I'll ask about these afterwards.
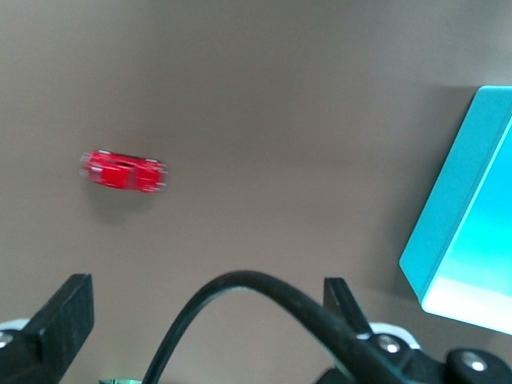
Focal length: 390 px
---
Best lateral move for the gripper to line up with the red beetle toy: left.
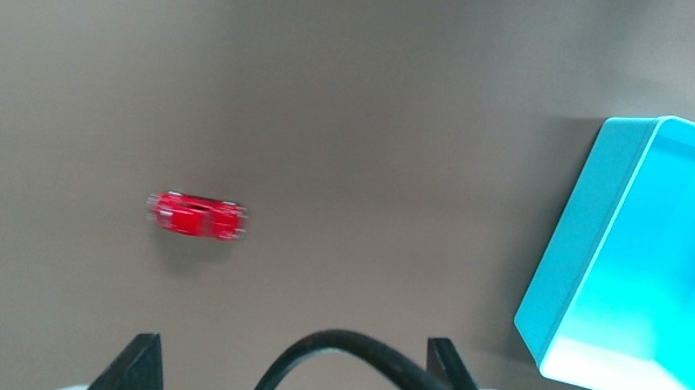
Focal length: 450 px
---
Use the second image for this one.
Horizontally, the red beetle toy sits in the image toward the left.
